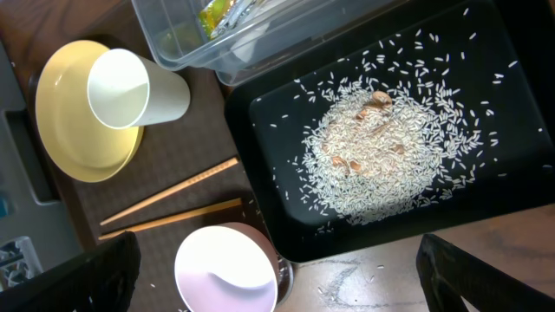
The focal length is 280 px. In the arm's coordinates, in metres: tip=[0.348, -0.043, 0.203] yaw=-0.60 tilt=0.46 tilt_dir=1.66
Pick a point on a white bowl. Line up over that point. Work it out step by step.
White bowl: pixel (226, 258)
Where the gripper would land: (336, 172)
Offset right in the image ≈ -0.127 m
Offset up in the image ≈ -0.110 m
Image right, in the arm's axes = (cos(yaw), sin(yaw)) = (cos(-0.60), sin(-0.60)) = (0.825, -0.565)
Image up, in the arm's axes = (-sin(yaw), cos(yaw)) = (0.565, 0.825)
Move = offset right · image right + offset up · image up = -0.127 · (0.825, -0.565) + (-0.110) · (0.565, 0.825) = (-0.167, -0.019) m
Goal = tip + move = (0.348, -0.043) + (-0.167, -0.019) = (0.181, -0.062) m
Distance to move = √((-0.167)² + (-0.019)²) = 0.168 m
Already lined up (within 0.02 m)? 0.168 ≥ 0.02, so no
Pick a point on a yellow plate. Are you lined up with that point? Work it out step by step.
Yellow plate: pixel (91, 150)
Where the gripper would land: (336, 172)
Offset right in the image ≈ -0.336 m
Offset up in the image ≈ 0.017 m
Image right, in the arm's axes = (cos(yaw), sin(yaw)) = (cos(-0.60), sin(-0.60)) = (0.825, -0.565)
Image up, in the arm's axes = (-sin(yaw), cos(yaw)) = (0.565, 0.825)
Move = offset right · image right + offset up · image up = -0.336 · (0.825, -0.565) + 0.017 · (0.565, 0.825) = (-0.268, 0.204) m
Goal = tip + move = (0.348, -0.043) + (-0.268, 0.204) = (0.080, 0.161) m
Distance to move = √((-0.268)² + 0.204²) = 0.337 m
Lined up (within 0.02 m)? 0.337 ≥ 0.02, so no
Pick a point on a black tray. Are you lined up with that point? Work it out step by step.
Black tray: pixel (512, 40)
Where the gripper would land: (336, 172)
Offset right in the image ≈ 0.145 m
Offset up in the image ≈ 0.121 m
Image right, in the arm's axes = (cos(yaw), sin(yaw)) = (cos(-0.60), sin(-0.60)) = (0.825, -0.565)
Image up, in the arm's axes = (-sin(yaw), cos(yaw)) = (0.565, 0.825)
Move = offset right · image right + offset up · image up = 0.145 · (0.825, -0.565) + 0.121 · (0.565, 0.825) = (0.188, 0.018) m
Goal = tip + move = (0.348, -0.043) + (0.188, 0.018) = (0.536, -0.025) m
Distance to move = √(0.188² + 0.018²) = 0.189 m
Lined up (within 0.02 m)? 0.189 ≥ 0.02, so no
